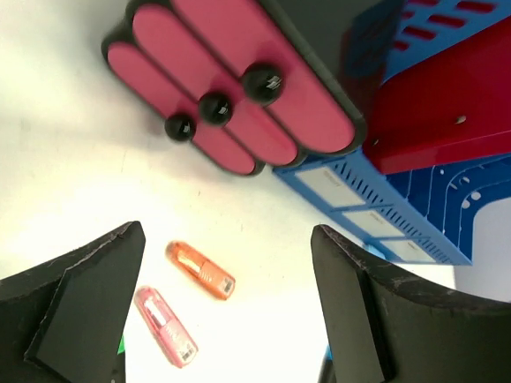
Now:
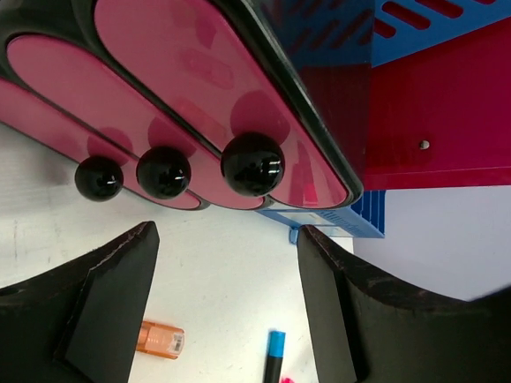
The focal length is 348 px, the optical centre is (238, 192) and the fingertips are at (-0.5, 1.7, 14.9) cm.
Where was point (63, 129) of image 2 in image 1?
[161, 89]
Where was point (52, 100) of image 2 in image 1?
[154, 59]
